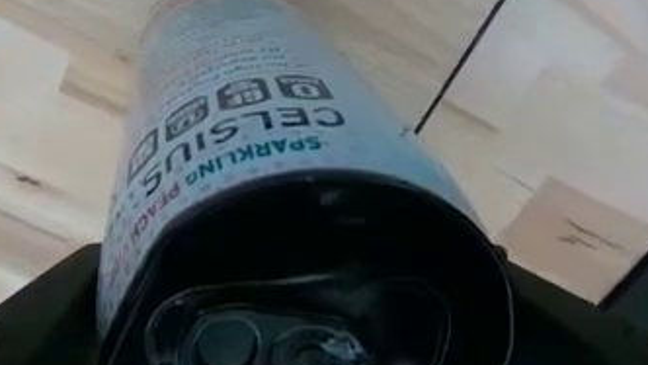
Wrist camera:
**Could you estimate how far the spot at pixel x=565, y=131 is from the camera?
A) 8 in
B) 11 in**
B) 11 in

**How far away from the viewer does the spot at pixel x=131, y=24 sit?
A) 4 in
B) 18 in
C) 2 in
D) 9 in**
D) 9 in

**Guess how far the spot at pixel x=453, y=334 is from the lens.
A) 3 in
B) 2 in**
A) 3 in

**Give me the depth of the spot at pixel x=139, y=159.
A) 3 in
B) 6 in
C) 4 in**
C) 4 in

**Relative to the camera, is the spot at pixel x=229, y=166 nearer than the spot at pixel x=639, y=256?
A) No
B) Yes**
B) Yes

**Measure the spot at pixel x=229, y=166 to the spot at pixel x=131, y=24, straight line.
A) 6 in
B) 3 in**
A) 6 in

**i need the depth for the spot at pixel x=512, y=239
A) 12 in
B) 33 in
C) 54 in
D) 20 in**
A) 12 in

